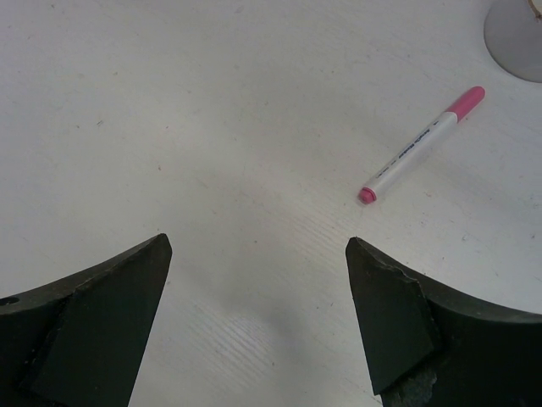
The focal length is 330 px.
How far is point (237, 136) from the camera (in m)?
0.262
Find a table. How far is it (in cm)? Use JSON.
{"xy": [212, 126], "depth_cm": 26.5}
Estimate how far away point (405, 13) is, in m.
0.269
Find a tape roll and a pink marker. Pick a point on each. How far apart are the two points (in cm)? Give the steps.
Tape roll: pixel (517, 38), depth ~ 23.3 cm
Pink marker: pixel (422, 146), depth ~ 24.1 cm
Difference in the image plane ~ 9.9 cm
Depth difference = 24.1 - 23.3 = 0.8 cm
Total distance = sqrt(difference in the image plane**2 + depth difference**2) = sqrt(9.9**2 + 0.8**2) = 9.9 cm
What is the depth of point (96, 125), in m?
0.273
